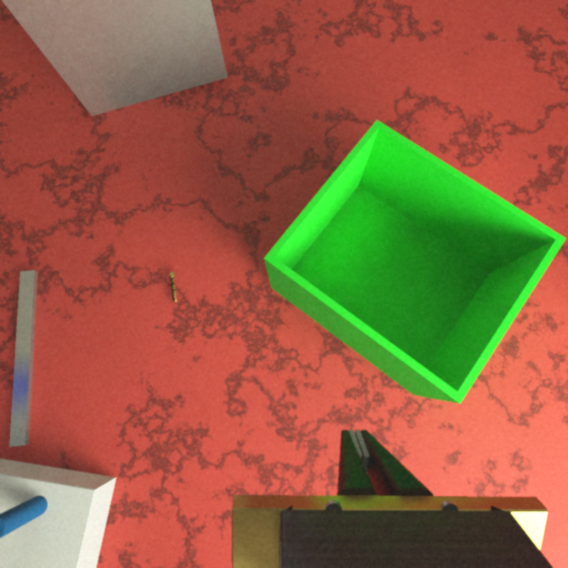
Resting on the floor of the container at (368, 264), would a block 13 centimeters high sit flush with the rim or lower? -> no
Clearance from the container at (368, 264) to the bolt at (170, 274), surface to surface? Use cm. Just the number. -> 7
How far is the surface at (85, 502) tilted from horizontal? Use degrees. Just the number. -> 1
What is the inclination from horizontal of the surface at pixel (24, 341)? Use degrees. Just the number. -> 0
